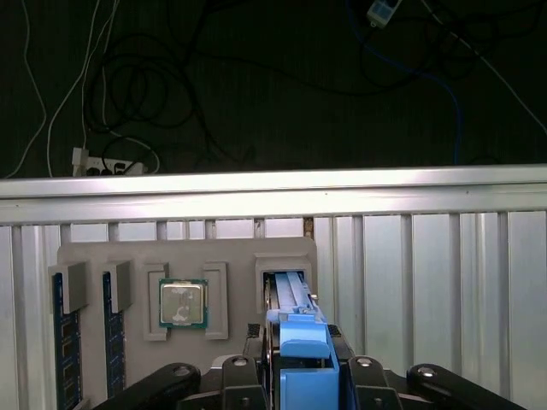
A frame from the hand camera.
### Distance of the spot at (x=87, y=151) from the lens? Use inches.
43.4 inches.

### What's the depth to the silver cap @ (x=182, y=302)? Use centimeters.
25.5 centimeters.

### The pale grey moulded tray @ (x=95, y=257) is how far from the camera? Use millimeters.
267 millimeters.

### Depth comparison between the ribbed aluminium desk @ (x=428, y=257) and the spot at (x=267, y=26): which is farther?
The spot at (x=267, y=26).

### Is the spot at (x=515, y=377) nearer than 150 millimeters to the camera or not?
No.

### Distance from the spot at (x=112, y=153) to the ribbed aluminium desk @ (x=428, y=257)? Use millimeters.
1084 millimeters.

